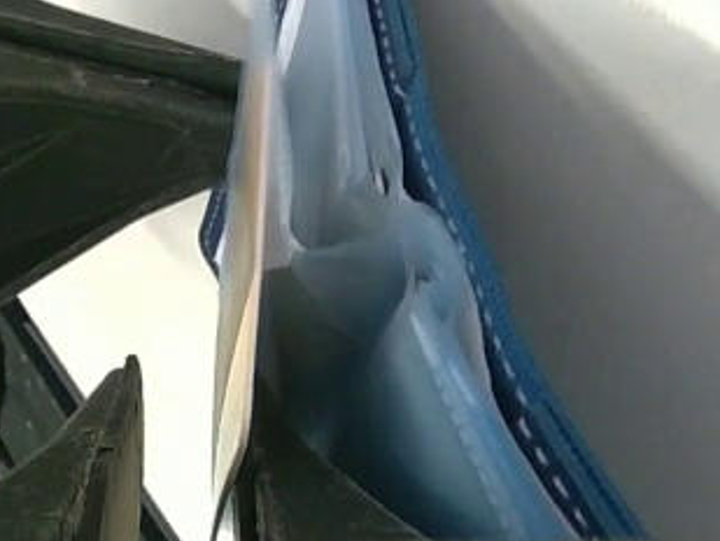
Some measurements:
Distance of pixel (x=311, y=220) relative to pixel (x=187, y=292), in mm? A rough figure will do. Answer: 113 mm
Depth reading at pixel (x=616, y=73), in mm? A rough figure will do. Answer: 120 mm
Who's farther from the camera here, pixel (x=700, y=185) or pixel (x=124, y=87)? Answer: pixel (x=124, y=87)
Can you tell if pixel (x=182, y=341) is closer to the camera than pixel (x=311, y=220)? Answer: no
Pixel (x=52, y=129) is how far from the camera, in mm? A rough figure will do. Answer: 149 mm
